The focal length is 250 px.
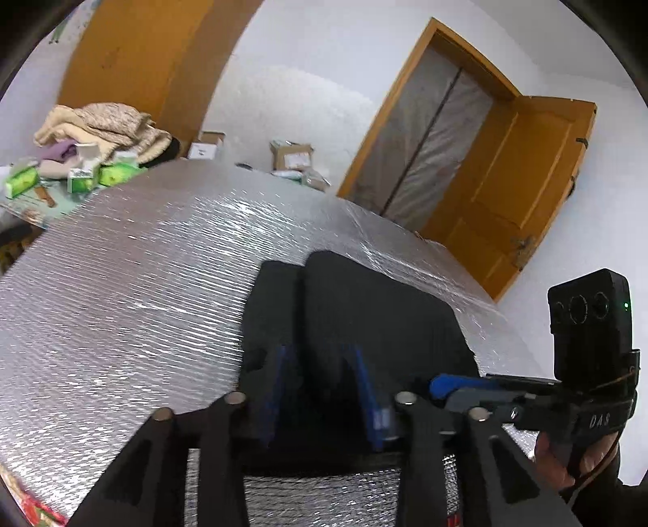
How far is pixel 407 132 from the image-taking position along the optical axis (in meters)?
1.480

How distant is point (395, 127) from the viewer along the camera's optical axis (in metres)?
1.456

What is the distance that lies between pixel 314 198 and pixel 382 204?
1394 mm

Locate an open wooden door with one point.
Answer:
(527, 183)

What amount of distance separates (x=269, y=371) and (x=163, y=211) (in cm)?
29.3

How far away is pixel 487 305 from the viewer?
1.798ft

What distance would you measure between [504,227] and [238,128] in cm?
161.0

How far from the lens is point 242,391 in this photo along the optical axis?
0.266 ft

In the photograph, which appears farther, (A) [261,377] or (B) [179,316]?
(B) [179,316]

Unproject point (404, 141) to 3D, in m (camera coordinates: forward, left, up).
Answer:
(1.521, -0.607, 1.039)

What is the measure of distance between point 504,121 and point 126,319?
2139 millimetres

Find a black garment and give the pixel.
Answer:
[364,309]

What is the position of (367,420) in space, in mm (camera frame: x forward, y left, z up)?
(72, -15, -45)

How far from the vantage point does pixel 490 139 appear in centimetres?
127.8

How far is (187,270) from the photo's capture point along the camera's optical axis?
21.6 cm

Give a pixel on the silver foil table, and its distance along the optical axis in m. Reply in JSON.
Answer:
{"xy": [120, 305], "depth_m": 0.150}

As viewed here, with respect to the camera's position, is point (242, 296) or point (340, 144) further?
point (340, 144)

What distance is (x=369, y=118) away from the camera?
1.203 meters

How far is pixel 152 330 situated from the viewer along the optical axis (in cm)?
15.1

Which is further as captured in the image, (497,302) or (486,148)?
(486,148)
